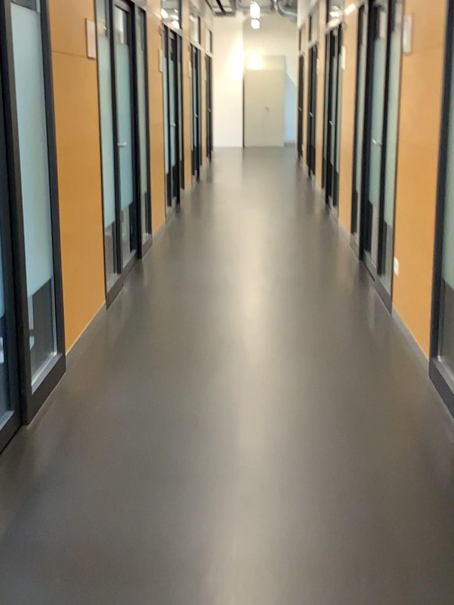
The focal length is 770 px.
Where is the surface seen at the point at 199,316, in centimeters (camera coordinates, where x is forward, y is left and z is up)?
(479, 17, -8)

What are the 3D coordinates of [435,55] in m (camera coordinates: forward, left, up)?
(3.68, -1.01, 1.19)

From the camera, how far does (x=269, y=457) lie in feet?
9.98

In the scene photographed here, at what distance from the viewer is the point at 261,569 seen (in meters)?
2.36

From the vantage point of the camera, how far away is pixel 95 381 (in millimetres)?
3823

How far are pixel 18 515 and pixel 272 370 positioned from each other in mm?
1629

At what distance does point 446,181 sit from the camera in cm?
356

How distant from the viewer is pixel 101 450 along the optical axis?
3.10m

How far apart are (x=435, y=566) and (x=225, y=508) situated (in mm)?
697

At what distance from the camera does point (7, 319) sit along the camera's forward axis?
3.12 m

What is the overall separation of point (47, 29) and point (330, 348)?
7.22ft

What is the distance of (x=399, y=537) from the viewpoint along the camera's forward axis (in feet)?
8.29

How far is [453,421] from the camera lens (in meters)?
3.38

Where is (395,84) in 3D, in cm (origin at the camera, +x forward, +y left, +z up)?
(442, -98, 126)

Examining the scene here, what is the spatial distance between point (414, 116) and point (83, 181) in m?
1.78

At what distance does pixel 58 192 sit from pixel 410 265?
6.06 ft

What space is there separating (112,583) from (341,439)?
4.04ft

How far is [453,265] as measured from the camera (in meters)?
3.58
